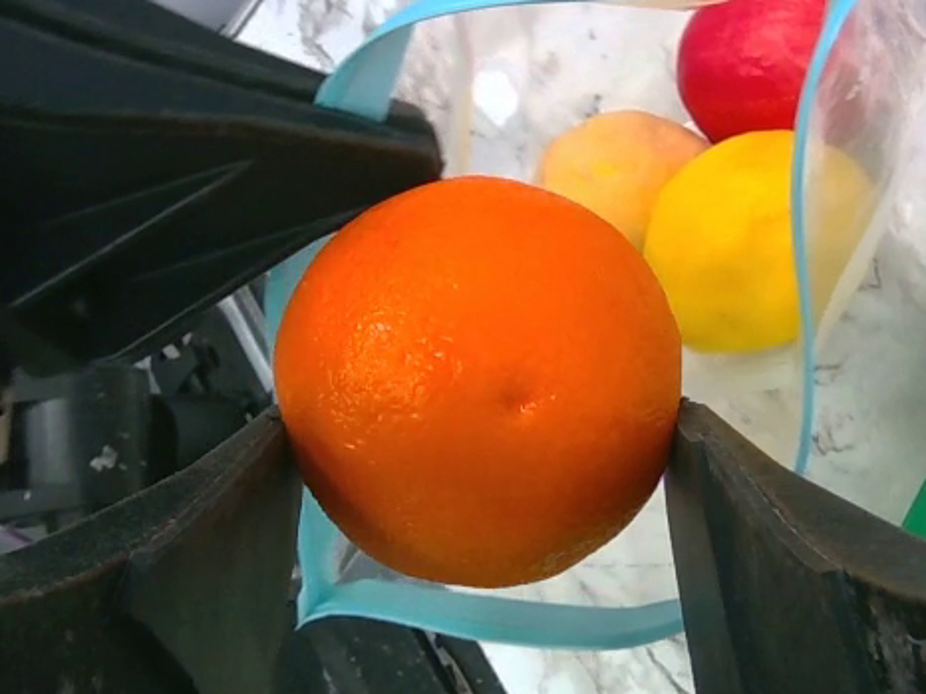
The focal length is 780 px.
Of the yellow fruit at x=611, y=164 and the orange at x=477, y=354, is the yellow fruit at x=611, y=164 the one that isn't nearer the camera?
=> yes
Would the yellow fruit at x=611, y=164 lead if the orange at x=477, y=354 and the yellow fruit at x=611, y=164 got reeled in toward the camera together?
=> no
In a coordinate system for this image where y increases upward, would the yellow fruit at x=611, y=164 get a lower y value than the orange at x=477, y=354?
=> no
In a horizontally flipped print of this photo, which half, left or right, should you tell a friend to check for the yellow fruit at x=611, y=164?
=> left
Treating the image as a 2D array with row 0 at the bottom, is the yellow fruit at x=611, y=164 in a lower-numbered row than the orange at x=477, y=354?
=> no
